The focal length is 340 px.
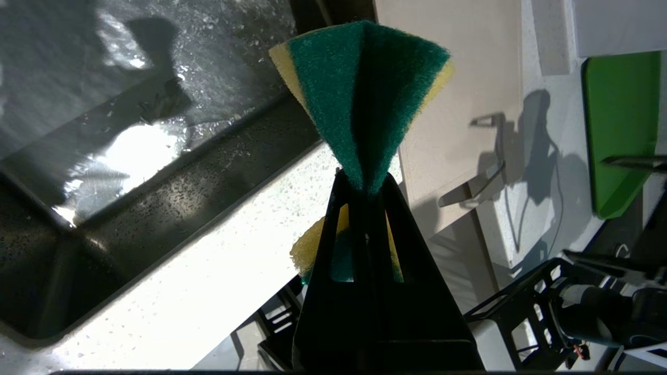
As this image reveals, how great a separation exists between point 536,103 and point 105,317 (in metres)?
0.611

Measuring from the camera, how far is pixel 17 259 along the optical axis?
29.8 cm

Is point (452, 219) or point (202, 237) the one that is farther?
point (452, 219)

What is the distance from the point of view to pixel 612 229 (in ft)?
2.616

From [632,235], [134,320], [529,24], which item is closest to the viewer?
[134,320]

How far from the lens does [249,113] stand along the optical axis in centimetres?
49.9

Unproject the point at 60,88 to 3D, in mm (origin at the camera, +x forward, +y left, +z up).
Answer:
(382, 312, 116)

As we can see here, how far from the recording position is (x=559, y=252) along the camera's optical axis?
0.667 metres

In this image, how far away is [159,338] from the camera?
11.12 inches

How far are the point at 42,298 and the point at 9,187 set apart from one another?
16.5 cm

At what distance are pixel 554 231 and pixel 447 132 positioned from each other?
0.375 m

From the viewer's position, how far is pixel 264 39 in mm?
499

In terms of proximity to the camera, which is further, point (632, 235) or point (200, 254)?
point (632, 235)

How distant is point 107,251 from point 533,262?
67.2cm

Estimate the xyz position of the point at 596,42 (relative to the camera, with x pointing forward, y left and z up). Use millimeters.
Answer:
(458, -356, 201)

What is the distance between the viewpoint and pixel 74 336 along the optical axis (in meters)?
0.250

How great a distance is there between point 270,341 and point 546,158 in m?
0.717

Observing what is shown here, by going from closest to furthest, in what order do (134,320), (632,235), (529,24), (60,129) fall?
(134,320)
(60,129)
(529,24)
(632,235)

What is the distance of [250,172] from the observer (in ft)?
1.437

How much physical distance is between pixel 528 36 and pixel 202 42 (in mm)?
468

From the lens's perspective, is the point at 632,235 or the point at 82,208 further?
the point at 632,235

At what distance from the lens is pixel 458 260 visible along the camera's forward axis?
750mm

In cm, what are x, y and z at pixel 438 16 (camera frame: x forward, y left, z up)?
(39.3, -12.1, 20.2)
